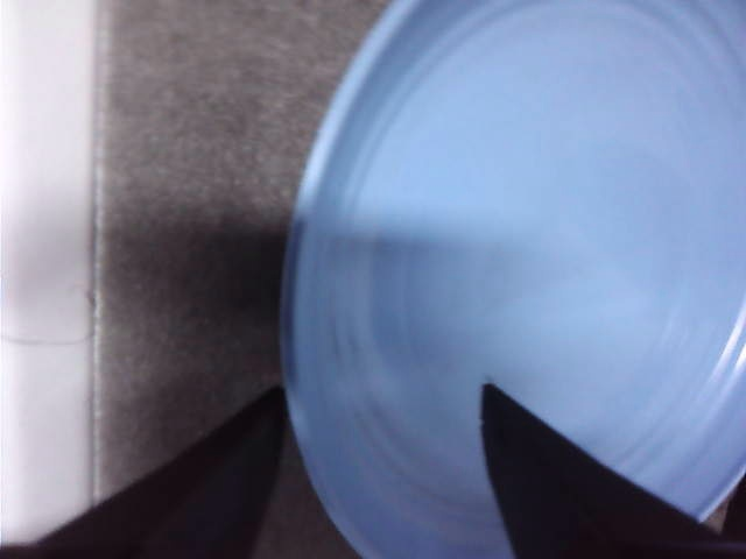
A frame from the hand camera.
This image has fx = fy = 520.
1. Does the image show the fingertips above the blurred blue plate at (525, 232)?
No.
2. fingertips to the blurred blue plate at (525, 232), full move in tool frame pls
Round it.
It's 4 centimetres right, 3 centimetres up and 4 centimetres forward.
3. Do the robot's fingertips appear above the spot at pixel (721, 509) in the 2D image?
Yes.
